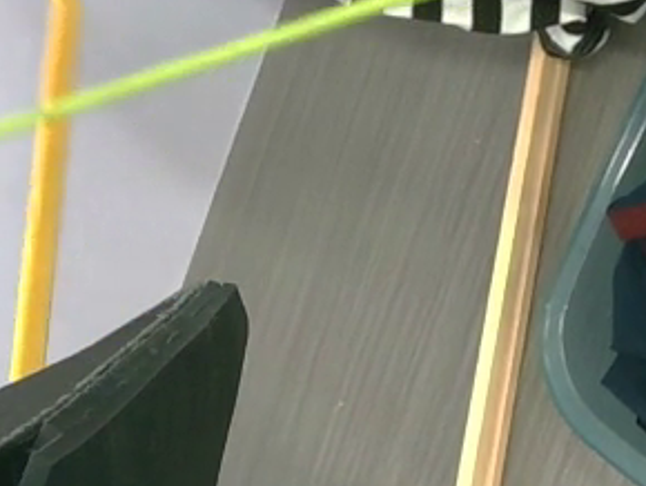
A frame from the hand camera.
The distance from the camera to the spot at pixel (580, 371) is 52.2 cm.
The distance from the camera to the spot at pixel (32, 154) is 73.4 cm.
The distance from the camera to the spot at pixel (297, 331) is 77.9 cm.
The distance from the camera to the spot at pixel (511, 45) is 66.8 cm.
